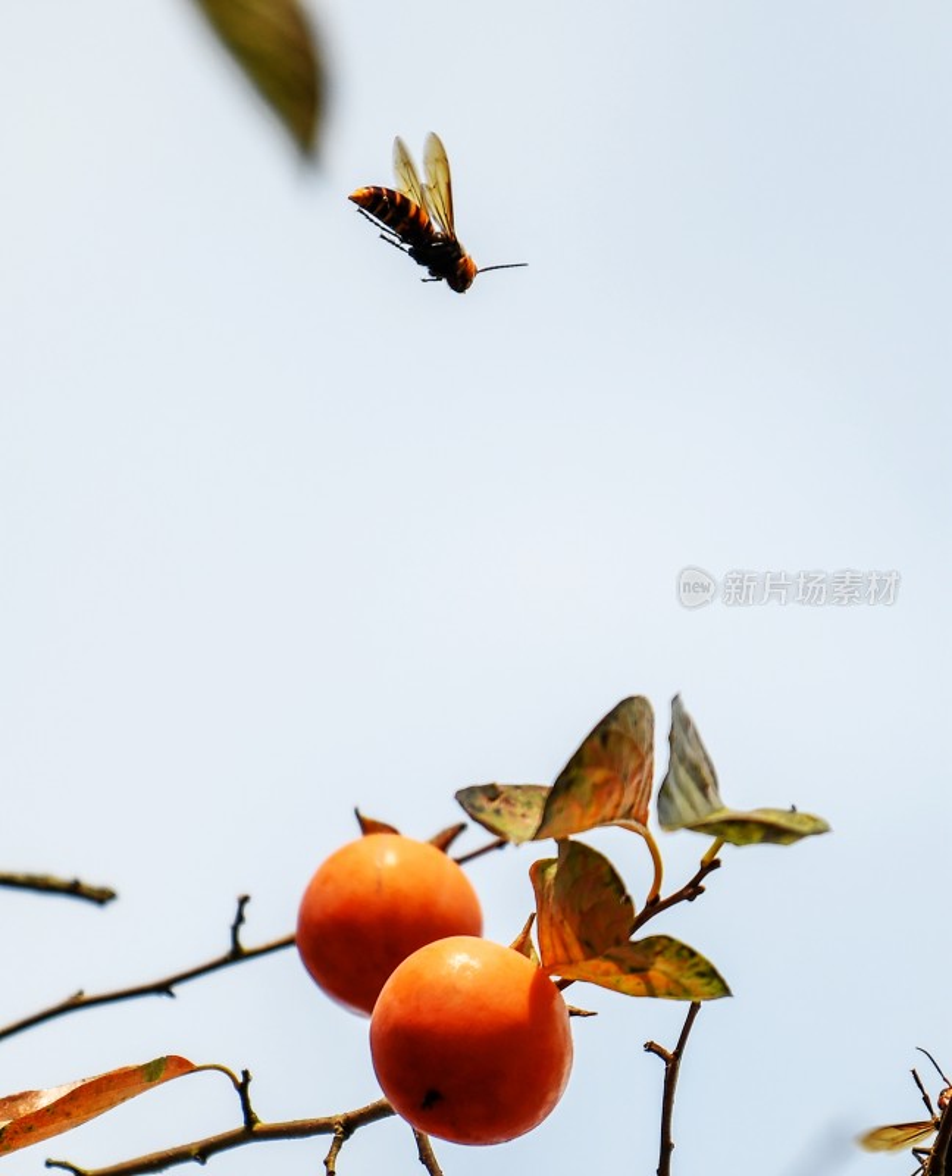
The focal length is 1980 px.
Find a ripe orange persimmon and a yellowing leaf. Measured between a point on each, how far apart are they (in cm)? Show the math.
Ripe orange persimmon: at (470, 1041), depth ≈ 49.9 cm
Yellowing leaf: at (651, 970), depth ≈ 49.4 cm
Difference in the image plane ≈ 4.9 cm
Depth difference = 49.9 − 49.4 = 0.5 cm
Distance = √(difference in the image plane² + depth difference²) = √(4.9² + 0.5²) = 4.9 cm
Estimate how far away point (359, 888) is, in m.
0.600
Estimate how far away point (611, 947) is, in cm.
50.0
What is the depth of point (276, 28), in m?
0.255
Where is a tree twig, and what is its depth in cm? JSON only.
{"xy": [679, 894], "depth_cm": 50.4}
